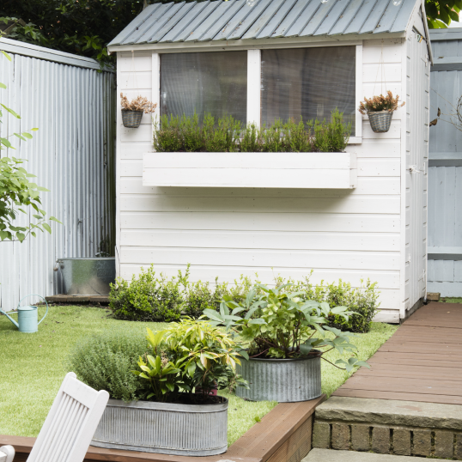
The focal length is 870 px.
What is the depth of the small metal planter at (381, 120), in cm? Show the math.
Edge pixels: (366, 115), (392, 115)
Real size ≈ 18.7 cm
Size in the image = 392 - 366 = 26 px
Depth = focal length * real size / size in the image = 870 * 18.7 / 26 = 625.7 cm
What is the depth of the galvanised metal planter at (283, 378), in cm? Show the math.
Edge pixels: (236, 387), (321, 382)
Real size ≈ 38.3 cm
Size in the image = sqrt((321 - 236)^2 + (387 - 382)^2) = 85 px
Depth = focal length * real size / size in the image = 870 * 38.3 / 85 = 392.0 cm
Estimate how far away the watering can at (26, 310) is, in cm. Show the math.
Edge pixels: (9, 320), (46, 301)
Real size ≈ 28.2 cm
Size in the image = sqrt((46 - 9)^2 + (320 - 301)^2) = 42 px
Depth = focal length * real size / size in the image = 870 * 28.2 / 42 = 584.1 cm
